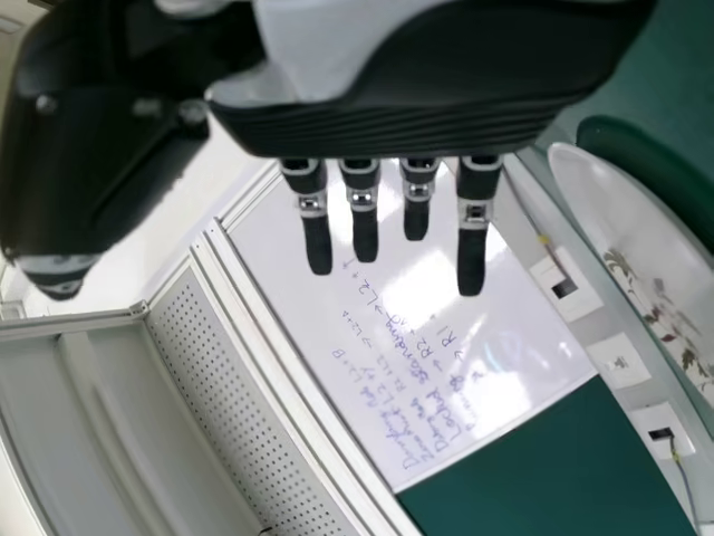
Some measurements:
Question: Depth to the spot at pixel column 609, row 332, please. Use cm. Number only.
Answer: 67.0

